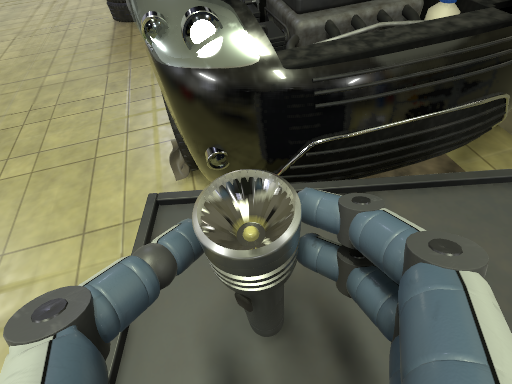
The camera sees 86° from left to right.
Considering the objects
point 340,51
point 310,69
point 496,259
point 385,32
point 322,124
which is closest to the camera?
point 496,259

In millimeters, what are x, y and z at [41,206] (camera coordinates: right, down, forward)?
(-1226, 83, 1555)

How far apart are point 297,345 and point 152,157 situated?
5.626 ft

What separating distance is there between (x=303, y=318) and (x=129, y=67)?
2.94 metres

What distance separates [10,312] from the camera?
118.3 cm

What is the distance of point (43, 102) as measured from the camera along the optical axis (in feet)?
7.49

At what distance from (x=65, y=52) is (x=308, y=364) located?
12.361 feet

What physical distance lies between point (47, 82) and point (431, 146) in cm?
308.9

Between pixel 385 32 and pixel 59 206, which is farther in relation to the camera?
pixel 59 206

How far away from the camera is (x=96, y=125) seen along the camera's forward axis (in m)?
2.02

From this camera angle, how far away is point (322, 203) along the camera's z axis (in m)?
0.11

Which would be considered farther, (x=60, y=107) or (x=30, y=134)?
(x=60, y=107)

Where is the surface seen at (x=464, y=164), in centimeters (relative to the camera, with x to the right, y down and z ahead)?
(116.2, -15.3, 151.7)

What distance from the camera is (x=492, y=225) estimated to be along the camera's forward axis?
27.4cm

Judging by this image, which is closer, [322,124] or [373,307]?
[373,307]

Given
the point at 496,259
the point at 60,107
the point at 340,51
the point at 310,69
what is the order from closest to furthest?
1. the point at 496,259
2. the point at 310,69
3. the point at 340,51
4. the point at 60,107

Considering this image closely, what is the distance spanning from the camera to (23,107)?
225.7cm

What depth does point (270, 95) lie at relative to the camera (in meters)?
0.78

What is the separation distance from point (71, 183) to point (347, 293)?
193.3 cm

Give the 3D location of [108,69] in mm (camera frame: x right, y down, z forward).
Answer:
(-1397, -1160, 2578)

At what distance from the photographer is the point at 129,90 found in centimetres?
230.2

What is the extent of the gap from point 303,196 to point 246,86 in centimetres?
72.4

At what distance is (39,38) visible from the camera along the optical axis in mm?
3222
